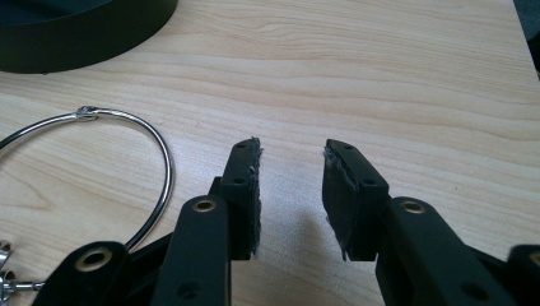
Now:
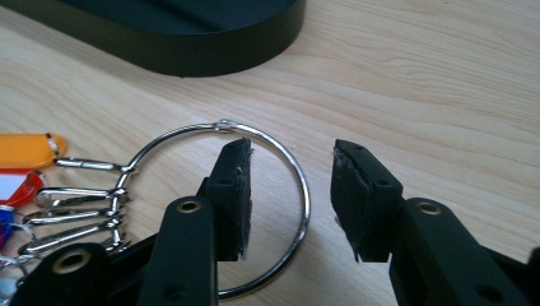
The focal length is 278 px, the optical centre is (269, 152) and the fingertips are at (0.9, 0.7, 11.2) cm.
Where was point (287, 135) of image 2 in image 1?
[154, 112]
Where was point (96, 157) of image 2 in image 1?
out of view
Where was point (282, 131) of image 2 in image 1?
[149, 110]
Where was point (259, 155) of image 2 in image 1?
[125, 135]
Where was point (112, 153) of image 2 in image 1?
out of view
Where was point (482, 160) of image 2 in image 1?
[346, 103]
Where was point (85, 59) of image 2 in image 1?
out of view
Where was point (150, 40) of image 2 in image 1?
out of view
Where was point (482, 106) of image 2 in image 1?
[348, 55]
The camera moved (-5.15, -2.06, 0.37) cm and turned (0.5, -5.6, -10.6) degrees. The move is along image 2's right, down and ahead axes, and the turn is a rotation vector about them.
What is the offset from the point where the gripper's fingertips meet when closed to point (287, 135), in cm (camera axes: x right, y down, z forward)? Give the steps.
Same point in image 1: (154, 112)
Lens distortion: small
Corrected for the turn = (154, 112) rotated by (-0.5, 5.6, 10.6) degrees = (193, 98)
Disparity in x = 193 - 287 = -94 px
Pixels from centre = 193 - 269 = -76 px
Depth = (focal length * move right - pixels from centre * move ahead) / disparity = (278 * (-5.15) - (-76) * 0.37) / (-94) = (-1431.7 - (-28.12)) / (-94) = -1403.58 / (-94) = 14.9 cm
Right of the camera = (x - centre x) * depth / focal length = (287 - 269) * 14.9 / 278 = 1.0 cm
Down from the camera = (y - centre y) * depth / focal length = (135 - 152) * 14.9 / 278 = -0.9 cm
Offset = (right, down, depth) - fingertips = (1.0, -0.9, 14.9) - (0.9, 0.7, 11.2) = (0.1, -1.6, 3.7) cm
Between the fingers? no
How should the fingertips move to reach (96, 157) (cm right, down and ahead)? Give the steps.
Same point in image 1: out of view, so can't triangulate
Depth by eye: about 14.0 cm
Right of the camera = (x - centre x) * depth / focal length = (96 - 269) * 14.0 / 278 = -8.7 cm
Down from the camera = (y - centre y) * depth / focal length = (157 - 152) * 14.0 / 278 = 0.3 cm
Offset = (right, down, depth) - fingertips = (-8.7, 0.3, 14.0) - (0.9, 0.7, 11.2) = (-9.6, -0.4, 2.8) cm
Between the fingers? no
